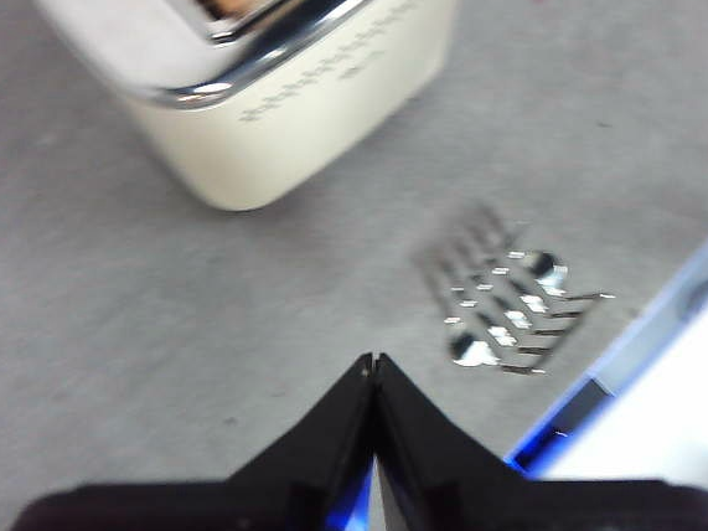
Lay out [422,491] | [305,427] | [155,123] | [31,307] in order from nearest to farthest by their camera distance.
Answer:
[422,491] → [305,427] → [155,123] → [31,307]

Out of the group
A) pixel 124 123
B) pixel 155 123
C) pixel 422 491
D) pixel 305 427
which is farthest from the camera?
pixel 124 123

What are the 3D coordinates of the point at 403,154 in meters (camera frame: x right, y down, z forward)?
(0.042, -0.093, 0.471)

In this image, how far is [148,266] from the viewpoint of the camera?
443mm

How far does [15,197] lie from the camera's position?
456 mm

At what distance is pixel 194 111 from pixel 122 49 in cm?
4.6

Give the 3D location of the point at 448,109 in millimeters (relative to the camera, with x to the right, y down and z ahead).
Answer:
(81, -134, 482)

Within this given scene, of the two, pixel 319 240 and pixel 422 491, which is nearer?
pixel 422 491

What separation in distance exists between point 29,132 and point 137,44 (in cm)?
24.4

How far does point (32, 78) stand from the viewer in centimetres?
48.4

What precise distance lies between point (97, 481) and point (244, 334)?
14.0 cm

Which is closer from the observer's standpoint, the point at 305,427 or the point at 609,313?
the point at 305,427

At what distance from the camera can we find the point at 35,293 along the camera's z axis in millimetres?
436

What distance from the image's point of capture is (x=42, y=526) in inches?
2.12

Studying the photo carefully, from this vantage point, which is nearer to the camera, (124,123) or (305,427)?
(305,427)

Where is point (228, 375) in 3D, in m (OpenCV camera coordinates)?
(-0.093, 0.081, 0.423)

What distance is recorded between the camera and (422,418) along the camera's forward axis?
0.316ft

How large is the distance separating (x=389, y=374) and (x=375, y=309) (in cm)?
32.0

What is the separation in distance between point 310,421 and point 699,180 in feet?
1.600

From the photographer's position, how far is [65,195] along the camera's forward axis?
0.457 metres

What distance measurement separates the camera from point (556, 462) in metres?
0.416

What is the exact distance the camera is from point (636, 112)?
1.587 feet
